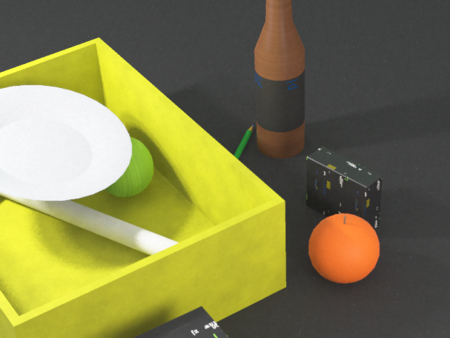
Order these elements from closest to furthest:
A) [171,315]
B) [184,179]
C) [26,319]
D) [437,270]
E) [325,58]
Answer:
[26,319], [171,315], [437,270], [184,179], [325,58]

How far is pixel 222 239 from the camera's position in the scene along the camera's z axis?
3.566 feet

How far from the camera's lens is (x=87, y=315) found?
103.4cm

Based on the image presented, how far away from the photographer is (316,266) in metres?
1.17

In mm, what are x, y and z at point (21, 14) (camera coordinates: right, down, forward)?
(-311, -236, 1680)

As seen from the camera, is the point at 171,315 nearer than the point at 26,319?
No

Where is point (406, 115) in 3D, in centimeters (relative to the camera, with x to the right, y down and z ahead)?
(23.6, -6.9, 142.6)

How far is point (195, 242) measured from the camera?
3.502ft

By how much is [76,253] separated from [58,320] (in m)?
0.23

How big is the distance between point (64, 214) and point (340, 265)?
33.2cm

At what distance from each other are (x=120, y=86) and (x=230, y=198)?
0.25 meters

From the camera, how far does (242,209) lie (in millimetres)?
1184

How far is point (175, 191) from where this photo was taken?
4.321 ft

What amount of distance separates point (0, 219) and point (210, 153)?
275 millimetres

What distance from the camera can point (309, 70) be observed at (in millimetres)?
1520

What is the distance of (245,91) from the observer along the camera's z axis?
148.6 cm

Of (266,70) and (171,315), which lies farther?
(266,70)

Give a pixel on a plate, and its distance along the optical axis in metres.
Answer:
[58, 144], 1.272 metres
